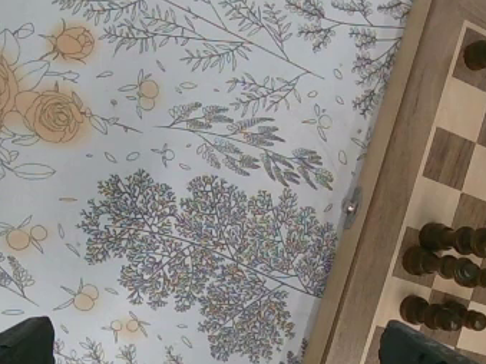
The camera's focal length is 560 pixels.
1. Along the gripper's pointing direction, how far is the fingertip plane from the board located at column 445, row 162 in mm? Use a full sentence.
Counting only the direction the gripper points, the board is ahead of the jaw tips by 177 mm.
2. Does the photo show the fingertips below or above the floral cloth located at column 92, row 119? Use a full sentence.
In the photo, the fingertips are below the floral cloth located at column 92, row 119.
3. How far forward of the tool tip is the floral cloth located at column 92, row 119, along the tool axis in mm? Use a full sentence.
Along the gripper's pointing direction, the floral cloth lies ahead of the fingertips by 165 mm.
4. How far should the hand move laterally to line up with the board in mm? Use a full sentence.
The lateral shift required before the jaws line up with the board is 135 mm to the right.
